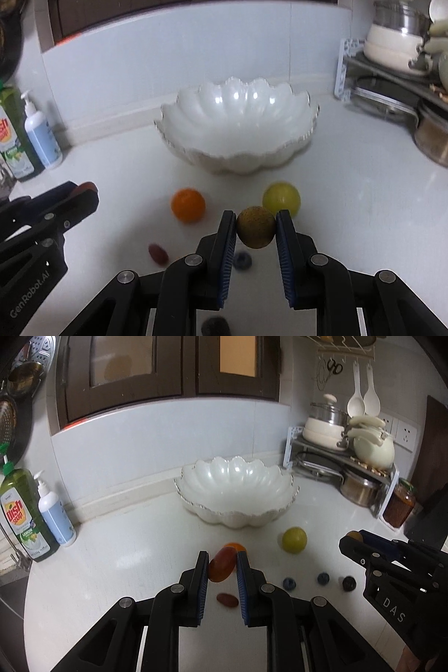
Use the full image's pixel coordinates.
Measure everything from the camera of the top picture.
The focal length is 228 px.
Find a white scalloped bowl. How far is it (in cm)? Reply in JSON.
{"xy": [186, 127], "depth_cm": 42.9}
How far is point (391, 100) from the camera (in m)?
0.422
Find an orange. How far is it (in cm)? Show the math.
Location: (188, 204)
Edge pixels: (187, 187), (187, 224)
Apparent size = 224 − 187 = 37 px
Actual size ≈ 4.6 cm
Depth = focal length × actual size ÷ apparent size = 228 × 4.6 ÷ 37 = 28.3 cm
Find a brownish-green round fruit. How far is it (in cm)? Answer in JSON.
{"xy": [256, 228], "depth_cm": 11.0}
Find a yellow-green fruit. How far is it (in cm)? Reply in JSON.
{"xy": [281, 198], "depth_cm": 26.4}
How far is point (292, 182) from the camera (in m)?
0.337
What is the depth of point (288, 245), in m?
0.090
